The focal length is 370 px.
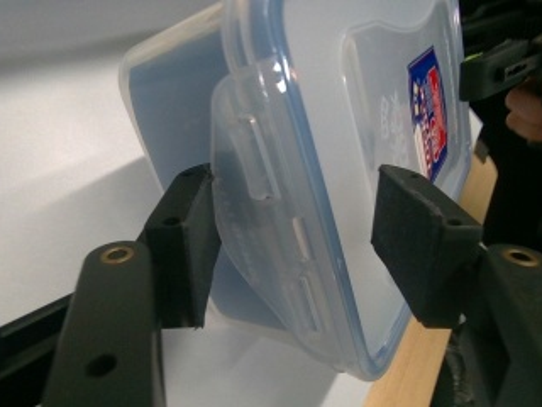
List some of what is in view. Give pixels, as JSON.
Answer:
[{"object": "container", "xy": [320, 102]}]

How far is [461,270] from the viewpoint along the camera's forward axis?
75 millimetres

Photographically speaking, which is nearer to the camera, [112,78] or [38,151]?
[38,151]

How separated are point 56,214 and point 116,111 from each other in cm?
5.9

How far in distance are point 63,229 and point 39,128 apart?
45 mm

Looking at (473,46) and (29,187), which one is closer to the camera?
(29,187)

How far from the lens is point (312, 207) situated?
3.81 inches

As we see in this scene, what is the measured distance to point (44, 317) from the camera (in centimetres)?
7.0

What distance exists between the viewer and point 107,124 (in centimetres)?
16.6

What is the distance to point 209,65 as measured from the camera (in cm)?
10.2

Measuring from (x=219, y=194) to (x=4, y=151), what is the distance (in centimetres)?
8.8

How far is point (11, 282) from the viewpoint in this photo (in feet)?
0.395

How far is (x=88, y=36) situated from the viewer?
18.1 cm

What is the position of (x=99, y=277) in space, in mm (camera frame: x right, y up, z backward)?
(-31, -13, -67)

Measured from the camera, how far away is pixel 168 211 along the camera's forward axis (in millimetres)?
85

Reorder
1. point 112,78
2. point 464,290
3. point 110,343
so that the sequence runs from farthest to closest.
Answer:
point 112,78 > point 464,290 > point 110,343

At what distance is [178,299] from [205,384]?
74 mm

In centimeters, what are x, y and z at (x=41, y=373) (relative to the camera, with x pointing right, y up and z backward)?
(-4.1, -3.0, -6.5)
